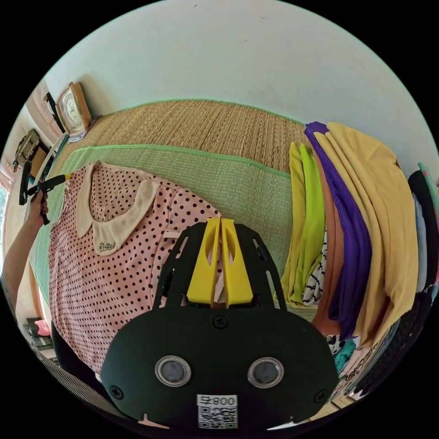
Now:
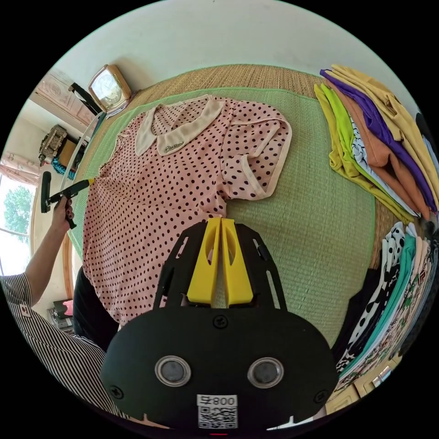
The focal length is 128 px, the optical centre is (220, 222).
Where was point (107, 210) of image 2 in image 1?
[63, 286]
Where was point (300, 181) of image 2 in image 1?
hidden
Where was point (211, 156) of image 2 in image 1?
[140, 277]
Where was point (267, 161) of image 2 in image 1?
hidden
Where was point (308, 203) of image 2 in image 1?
hidden
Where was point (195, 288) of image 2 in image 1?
on the gripper
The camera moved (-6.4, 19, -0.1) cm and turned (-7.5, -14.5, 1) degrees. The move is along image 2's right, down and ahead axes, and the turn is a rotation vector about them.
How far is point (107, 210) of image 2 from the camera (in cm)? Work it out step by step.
Same point in image 1: (63, 286)
Lens distortion: too large to triangulate
Depth: about 27.2 cm
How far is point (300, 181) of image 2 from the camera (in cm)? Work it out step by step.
Same point in image 1: hidden, so can't triangulate
Depth: about 17.3 cm
